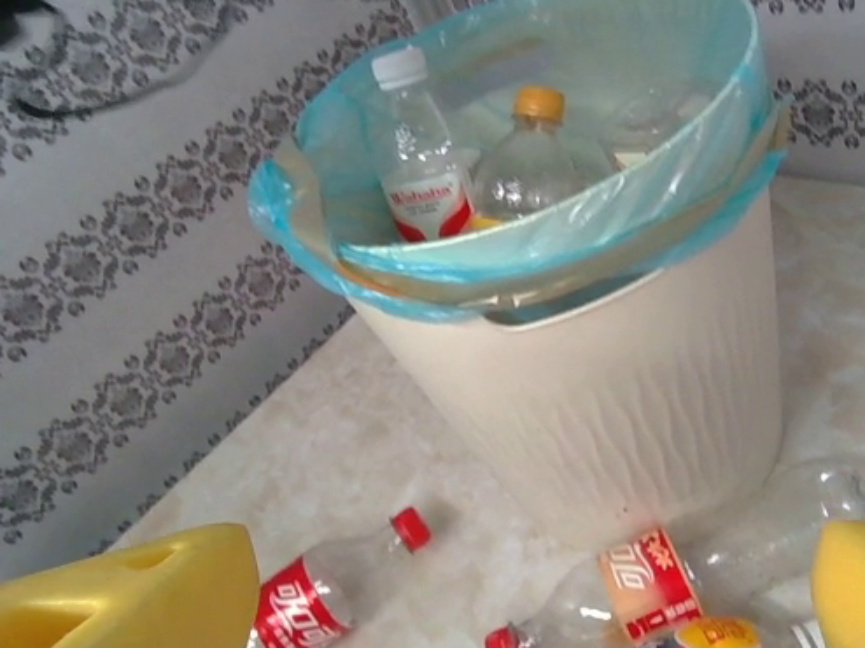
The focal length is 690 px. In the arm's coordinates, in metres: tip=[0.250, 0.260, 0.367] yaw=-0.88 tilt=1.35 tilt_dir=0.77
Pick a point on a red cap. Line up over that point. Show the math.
Red cap: pixel (408, 524)
Where the gripper would land: below the image
Gap right in the image ≈ -0.201 m
Gap up in the image ≈ 0.234 m
Image right, in the arm's axes = (cos(yaw), sin(yaw)) = (cos(-0.88), sin(-0.88)) = (0.637, -0.771)
Image up, in the arm's axes = (-sin(yaw), cos(yaw)) = (0.771, 0.637)
Move = gap right × image right + gap up × image up = -0.201 × (0.637, -0.771) + 0.234 × (0.771, 0.637) = (0.052, 0.304) m
New position = tip + move = (0.250, 0.260) + (0.052, 0.304) = (0.302, 0.564) m
Length of the move = √(0.052² + 0.304²) = 0.308 m
Lined up already (within 0.02 m)? 0.308 ≥ 0.02, so no
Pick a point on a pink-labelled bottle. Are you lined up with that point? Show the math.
Pink-labelled bottle: pixel (333, 587)
Where the gripper would land: below the image
Gap right in the image ≈ -0.251 m
Gap up in the image ≈ 0.193 m
Image right, in the arm's axes = (cos(yaw), sin(yaw)) = (cos(-0.88), sin(-0.88)) = (0.637, -0.771)
Image up, in the arm's axes = (-sin(yaw), cos(yaw)) = (0.771, 0.637)
Move = gap right × image right + gap up × image up = -0.251 × (0.637, -0.771) + 0.193 × (0.771, 0.637) = (-0.011, 0.316) m
New position = tip + move = (0.250, 0.260) + (-0.011, 0.316) = (0.239, 0.576) m
Length of the move = √((-0.011)² + 0.316²) = 0.316 m
Lined up (within 0.02 m)? 0.316 ≥ 0.02, so no
